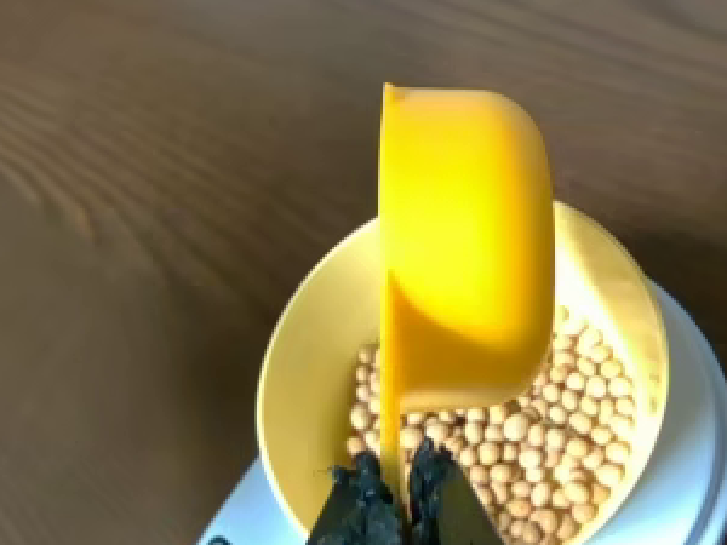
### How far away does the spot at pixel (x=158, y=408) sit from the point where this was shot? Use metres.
0.364

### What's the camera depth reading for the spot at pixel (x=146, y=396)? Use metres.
0.371

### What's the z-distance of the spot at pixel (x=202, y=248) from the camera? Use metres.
0.405

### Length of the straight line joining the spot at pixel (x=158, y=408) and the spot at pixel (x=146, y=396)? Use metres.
0.012

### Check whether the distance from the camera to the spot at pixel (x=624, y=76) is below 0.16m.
no

